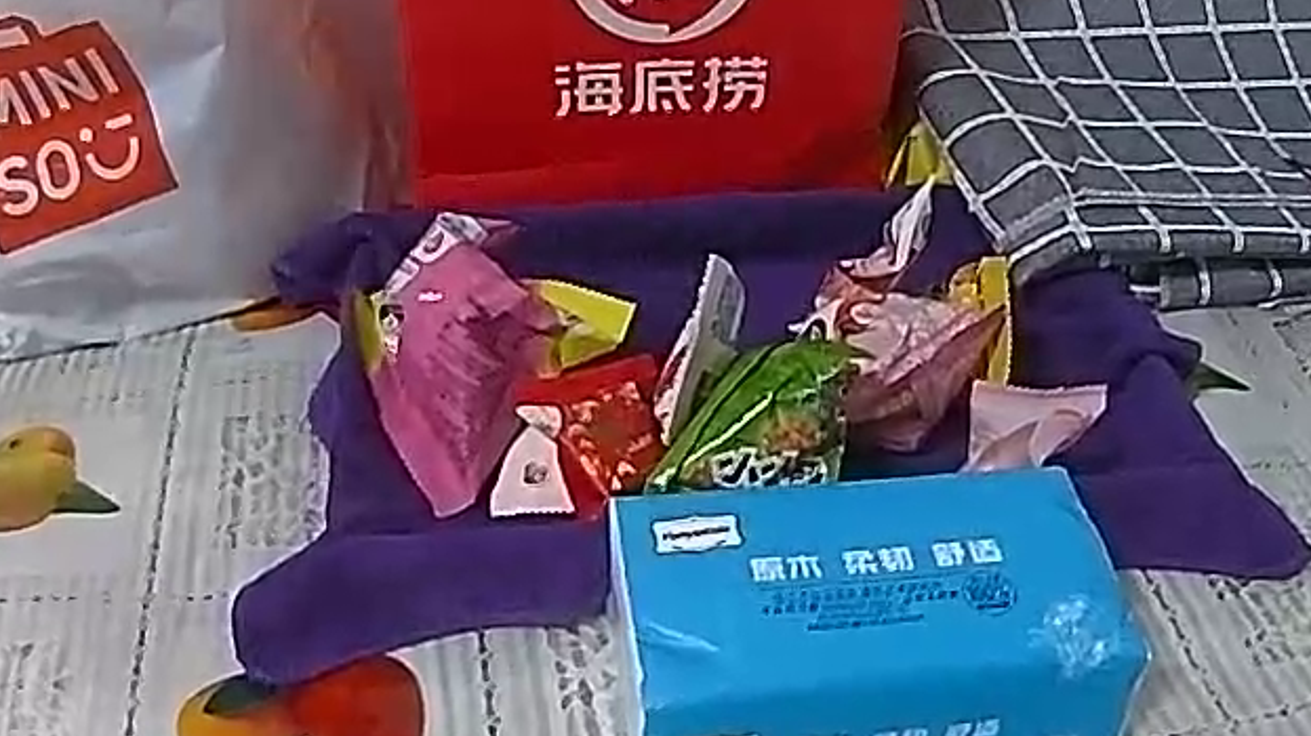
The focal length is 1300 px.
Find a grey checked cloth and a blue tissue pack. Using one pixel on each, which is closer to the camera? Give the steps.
Grey checked cloth: at (1221, 118), depth ~ 67.0 cm
Blue tissue pack: at (880, 631), depth ~ 37.2 cm
Compare the depths: 37.2 < 67.0
Closer: blue tissue pack
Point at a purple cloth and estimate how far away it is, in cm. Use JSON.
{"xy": [390, 575], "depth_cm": 40.9}
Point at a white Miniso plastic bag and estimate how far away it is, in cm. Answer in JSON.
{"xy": [51, 62], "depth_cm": 43.2}
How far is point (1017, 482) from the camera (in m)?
0.428
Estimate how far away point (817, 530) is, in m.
0.400
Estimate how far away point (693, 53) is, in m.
0.552
